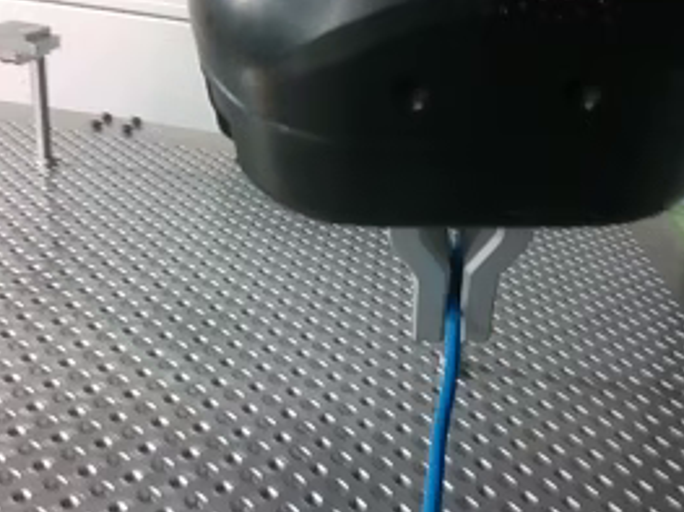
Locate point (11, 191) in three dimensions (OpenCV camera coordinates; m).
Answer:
(-0.257, -0.050, 0.640)

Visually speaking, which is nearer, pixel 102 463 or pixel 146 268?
pixel 102 463

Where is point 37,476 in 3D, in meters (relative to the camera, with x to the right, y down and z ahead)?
(-0.132, 0.097, 0.350)

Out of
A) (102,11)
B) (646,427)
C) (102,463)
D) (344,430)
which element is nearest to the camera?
(102,463)

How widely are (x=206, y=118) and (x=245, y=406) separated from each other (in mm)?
954

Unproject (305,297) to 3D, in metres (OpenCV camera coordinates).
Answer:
(-0.024, 0.028, 0.531)

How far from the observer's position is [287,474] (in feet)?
1.203

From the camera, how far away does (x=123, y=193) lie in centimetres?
66.4

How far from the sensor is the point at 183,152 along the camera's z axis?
2.534ft

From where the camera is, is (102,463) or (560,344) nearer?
(102,463)

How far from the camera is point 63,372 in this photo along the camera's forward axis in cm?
42.4

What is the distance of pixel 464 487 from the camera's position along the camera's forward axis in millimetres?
369

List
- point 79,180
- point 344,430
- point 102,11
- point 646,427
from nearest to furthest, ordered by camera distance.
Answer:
point 344,430 → point 646,427 → point 79,180 → point 102,11

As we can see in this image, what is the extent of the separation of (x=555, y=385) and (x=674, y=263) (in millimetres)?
264

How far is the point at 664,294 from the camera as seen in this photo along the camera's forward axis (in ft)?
1.974

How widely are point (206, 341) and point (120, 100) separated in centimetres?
93.6

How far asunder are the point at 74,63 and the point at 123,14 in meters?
0.116

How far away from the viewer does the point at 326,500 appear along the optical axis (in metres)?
0.353

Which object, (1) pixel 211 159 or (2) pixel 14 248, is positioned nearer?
(2) pixel 14 248

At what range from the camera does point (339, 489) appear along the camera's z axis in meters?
0.364

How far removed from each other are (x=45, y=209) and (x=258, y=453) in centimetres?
32.5

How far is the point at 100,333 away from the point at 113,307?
0.031m

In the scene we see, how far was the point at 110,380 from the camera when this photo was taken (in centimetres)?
42.3
